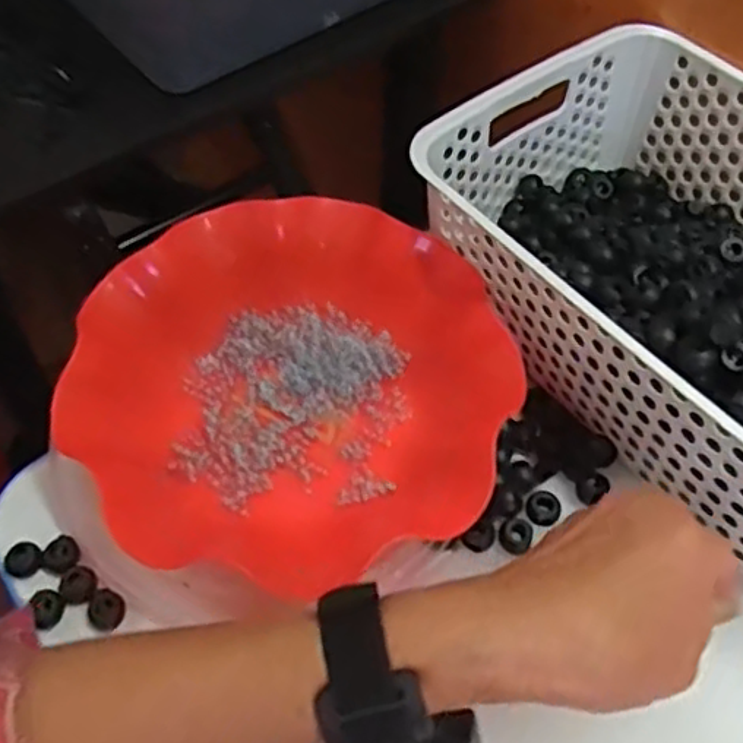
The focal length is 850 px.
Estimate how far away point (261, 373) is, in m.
0.434
